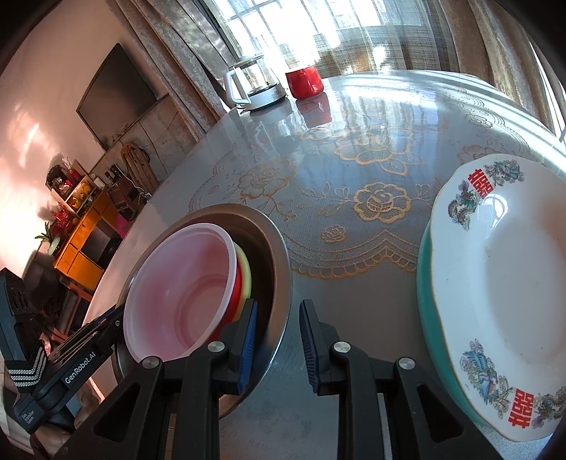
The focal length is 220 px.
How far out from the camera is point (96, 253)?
210.8cm

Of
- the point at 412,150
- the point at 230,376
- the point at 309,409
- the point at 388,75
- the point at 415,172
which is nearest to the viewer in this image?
the point at 230,376

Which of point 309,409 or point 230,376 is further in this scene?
point 309,409

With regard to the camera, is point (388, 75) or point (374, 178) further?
point (388, 75)

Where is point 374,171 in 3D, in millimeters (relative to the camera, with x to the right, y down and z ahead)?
(106, -84, 213)

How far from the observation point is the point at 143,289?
0.163 meters

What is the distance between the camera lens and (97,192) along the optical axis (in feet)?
6.412

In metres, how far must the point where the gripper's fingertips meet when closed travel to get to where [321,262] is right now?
0.060

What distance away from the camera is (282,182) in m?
0.263

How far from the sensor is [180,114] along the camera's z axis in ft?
3.459

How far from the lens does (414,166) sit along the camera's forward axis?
19.5 centimetres

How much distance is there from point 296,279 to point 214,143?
0.467m

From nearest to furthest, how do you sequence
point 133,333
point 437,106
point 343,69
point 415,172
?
point 133,333, point 415,172, point 437,106, point 343,69

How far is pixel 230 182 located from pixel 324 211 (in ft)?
0.572

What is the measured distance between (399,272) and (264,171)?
0.229 meters

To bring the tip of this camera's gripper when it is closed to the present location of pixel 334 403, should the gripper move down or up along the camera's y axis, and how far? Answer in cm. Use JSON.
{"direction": "down", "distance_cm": 6.0}

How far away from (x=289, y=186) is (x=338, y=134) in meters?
0.131

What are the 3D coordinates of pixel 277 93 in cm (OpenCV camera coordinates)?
(-0.2, -44.2, 51.1)

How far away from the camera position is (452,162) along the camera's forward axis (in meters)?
0.175

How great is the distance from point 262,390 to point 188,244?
0.425ft

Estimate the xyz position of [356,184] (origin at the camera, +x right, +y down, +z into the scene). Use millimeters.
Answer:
(82, -66, 211)

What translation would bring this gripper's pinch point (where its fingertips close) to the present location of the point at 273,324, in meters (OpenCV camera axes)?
(-0.004, 0.004, -0.021)

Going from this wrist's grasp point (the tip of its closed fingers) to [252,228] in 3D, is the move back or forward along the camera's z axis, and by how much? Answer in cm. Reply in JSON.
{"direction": "forward", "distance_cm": 2.5}

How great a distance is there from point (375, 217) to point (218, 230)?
132 millimetres

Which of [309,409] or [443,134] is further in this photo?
[443,134]

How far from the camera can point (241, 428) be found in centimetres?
11.3

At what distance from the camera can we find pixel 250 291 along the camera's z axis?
12.8 centimetres
